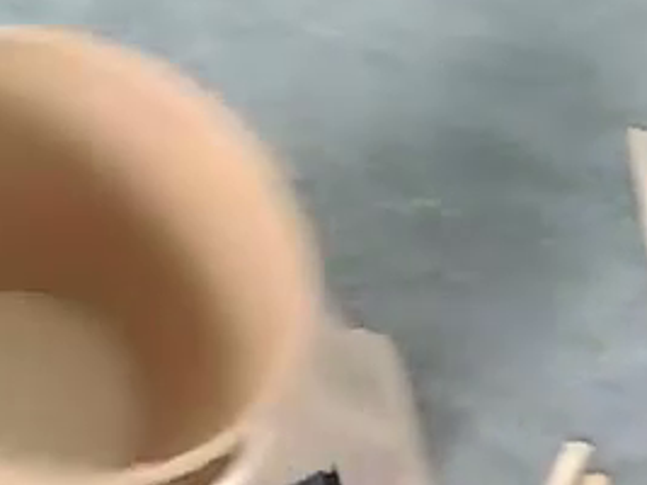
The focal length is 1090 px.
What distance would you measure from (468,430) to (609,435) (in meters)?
0.04

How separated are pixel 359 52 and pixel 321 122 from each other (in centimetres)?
2.9

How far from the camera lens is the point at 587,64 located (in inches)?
14.40

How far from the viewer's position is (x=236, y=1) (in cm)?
41.3

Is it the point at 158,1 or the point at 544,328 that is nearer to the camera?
the point at 544,328

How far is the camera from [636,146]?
0.35 metres

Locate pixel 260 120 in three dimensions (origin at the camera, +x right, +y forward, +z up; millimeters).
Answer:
(-22, 396, 43)

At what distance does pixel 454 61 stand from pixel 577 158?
0.06m

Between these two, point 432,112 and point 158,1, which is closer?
point 432,112

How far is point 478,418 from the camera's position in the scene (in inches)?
13.40

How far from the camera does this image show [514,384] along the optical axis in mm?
340

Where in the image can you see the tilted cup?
[52, 272]

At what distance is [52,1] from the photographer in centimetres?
43.7

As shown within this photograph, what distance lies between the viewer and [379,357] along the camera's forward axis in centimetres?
35.4

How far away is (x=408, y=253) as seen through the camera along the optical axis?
36.5 cm

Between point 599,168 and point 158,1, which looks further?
point 158,1

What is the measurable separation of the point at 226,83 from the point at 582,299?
15.2cm

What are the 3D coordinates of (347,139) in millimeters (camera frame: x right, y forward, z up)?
(9, 384, 36)
